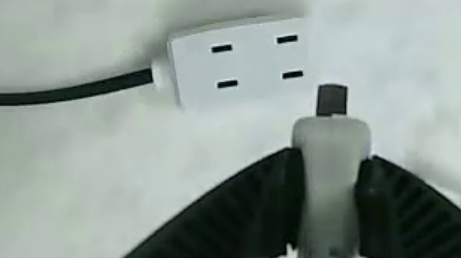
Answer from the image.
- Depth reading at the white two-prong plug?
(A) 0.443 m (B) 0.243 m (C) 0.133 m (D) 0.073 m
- (C) 0.133 m
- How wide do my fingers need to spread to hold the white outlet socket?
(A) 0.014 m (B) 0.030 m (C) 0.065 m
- (B) 0.030 m
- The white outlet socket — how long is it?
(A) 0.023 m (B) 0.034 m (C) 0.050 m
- (C) 0.050 m
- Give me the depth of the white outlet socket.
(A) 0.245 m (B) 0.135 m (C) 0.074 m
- (A) 0.245 m
